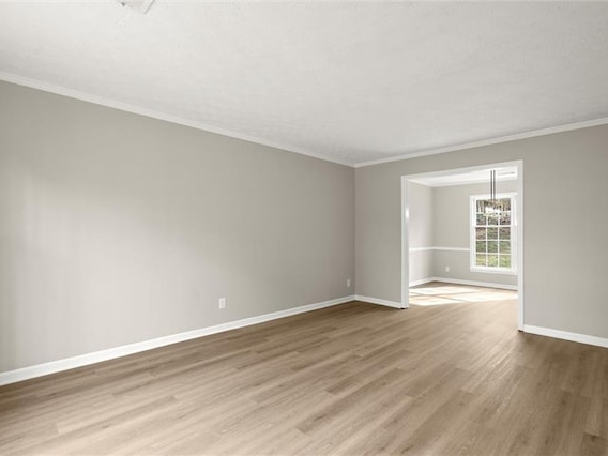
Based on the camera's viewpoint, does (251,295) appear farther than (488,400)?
Yes

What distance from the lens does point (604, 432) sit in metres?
2.14

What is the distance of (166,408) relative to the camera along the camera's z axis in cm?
253

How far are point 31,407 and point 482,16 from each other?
4.01 m

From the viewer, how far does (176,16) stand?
210cm

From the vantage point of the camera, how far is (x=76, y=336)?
3254mm

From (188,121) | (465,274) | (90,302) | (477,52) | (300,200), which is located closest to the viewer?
(477,52)

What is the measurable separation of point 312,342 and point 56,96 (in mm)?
3513

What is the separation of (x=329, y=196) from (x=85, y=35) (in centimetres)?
406

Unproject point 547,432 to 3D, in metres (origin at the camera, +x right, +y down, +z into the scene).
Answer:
(1.55, 1.31, 2.15)

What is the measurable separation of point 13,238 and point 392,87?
3467 millimetres

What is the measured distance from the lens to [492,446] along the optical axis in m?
2.02

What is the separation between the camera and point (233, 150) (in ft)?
14.8

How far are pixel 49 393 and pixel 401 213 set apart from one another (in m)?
4.90

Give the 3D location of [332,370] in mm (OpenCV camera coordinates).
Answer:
(264, 1313, 3156)

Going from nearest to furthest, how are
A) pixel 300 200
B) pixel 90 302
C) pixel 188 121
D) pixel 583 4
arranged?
pixel 583 4
pixel 90 302
pixel 188 121
pixel 300 200

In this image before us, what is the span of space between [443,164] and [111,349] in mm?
4864

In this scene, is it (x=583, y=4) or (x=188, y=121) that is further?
(x=188, y=121)

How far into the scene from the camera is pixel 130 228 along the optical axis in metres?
3.61

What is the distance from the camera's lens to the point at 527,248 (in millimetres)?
4310

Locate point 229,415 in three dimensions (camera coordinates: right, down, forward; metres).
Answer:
(-0.52, 1.31, 2.42)

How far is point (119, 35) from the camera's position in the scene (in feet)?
7.61

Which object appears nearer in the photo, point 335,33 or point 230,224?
point 335,33
